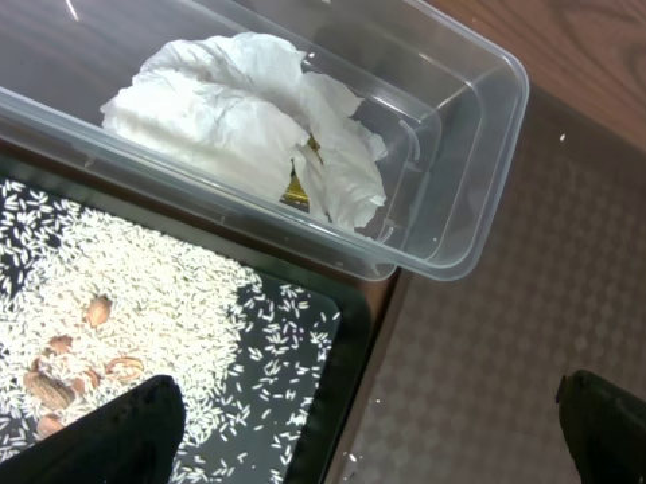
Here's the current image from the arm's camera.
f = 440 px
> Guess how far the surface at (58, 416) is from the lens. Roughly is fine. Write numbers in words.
twenty-six centimetres
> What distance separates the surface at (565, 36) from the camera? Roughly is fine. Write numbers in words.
thirty-seven centimetres
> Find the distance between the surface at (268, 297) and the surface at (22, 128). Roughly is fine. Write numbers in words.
seventeen centimetres
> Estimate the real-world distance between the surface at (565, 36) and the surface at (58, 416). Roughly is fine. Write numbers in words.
forty-eight centimetres
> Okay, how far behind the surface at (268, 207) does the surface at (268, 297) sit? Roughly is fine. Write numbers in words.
seven centimetres
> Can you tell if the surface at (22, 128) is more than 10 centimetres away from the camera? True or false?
true
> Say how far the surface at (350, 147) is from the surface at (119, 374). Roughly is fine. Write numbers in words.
nineteen centimetres
